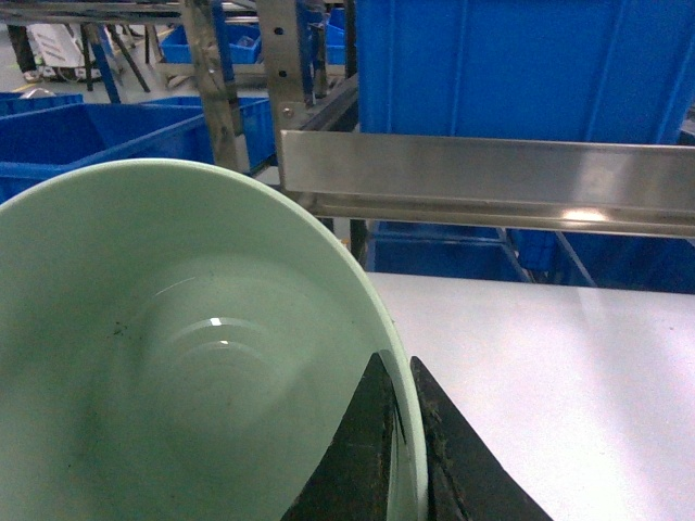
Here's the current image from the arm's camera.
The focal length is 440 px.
Query: depth check: the steel rail near x=489, y=174 beyond point x=470, y=479?
Result: yes
Query: Between the green bowl near x=164, y=358 and the white shelf board near x=543, y=358, which is at greater depth?
Result: the white shelf board
Query: Let me know the depth of point x=596, y=419.
Result: 40.4 cm
